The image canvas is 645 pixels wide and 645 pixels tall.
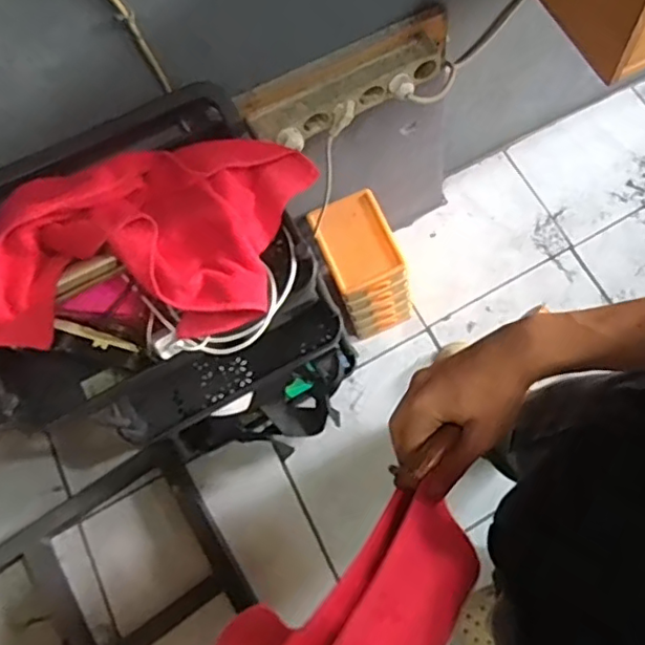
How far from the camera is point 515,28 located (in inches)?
41.12

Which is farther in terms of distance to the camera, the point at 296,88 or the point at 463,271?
the point at 463,271

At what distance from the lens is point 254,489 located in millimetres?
1297

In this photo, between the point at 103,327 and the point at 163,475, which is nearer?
the point at 103,327

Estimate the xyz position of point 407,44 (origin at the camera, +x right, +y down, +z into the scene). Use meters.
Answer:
(0.119, -0.386, 0.822)

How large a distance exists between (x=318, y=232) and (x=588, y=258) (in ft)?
2.08

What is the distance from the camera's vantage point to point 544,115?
4.210 feet

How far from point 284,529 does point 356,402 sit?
276 mm

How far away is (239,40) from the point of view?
777mm

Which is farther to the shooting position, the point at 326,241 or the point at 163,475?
the point at 163,475

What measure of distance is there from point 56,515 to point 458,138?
112.8 cm

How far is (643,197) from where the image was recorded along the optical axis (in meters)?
1.33

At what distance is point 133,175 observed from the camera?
730 millimetres

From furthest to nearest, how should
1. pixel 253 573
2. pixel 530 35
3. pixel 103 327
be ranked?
pixel 253 573
pixel 530 35
pixel 103 327

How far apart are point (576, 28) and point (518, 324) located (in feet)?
1.44

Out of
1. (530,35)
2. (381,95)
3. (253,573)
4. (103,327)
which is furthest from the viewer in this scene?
(253,573)

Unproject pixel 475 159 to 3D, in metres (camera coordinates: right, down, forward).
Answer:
(0.363, -0.384, 1.394)

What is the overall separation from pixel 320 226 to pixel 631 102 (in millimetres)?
869

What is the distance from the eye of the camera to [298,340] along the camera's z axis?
1.04m

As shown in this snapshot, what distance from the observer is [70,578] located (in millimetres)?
1320

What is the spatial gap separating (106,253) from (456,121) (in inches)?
33.22

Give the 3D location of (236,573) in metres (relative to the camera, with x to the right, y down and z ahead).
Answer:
(-0.149, 0.470, 1.261)

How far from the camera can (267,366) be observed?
104.6 cm
